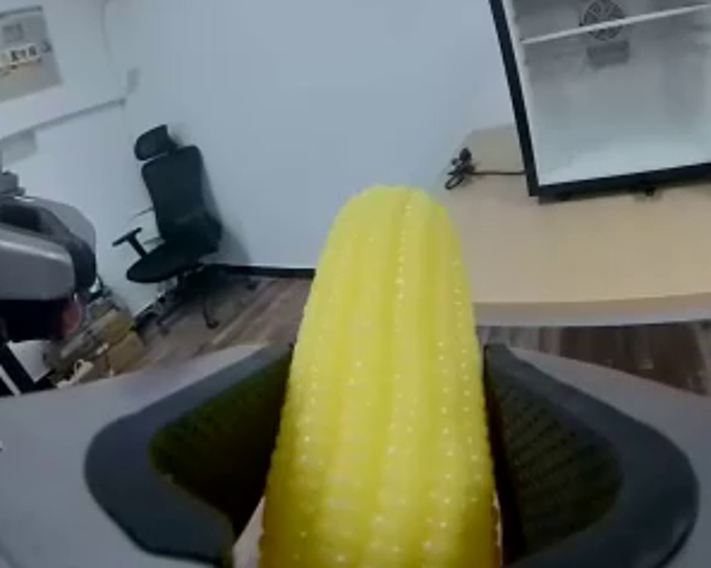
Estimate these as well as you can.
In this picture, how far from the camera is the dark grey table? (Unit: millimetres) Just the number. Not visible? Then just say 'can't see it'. can't see it
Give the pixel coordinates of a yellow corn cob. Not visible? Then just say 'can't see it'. column 379, row 468
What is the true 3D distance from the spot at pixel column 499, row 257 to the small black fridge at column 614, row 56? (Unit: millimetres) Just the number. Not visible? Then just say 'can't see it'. 504
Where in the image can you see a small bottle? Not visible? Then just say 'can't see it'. can't see it
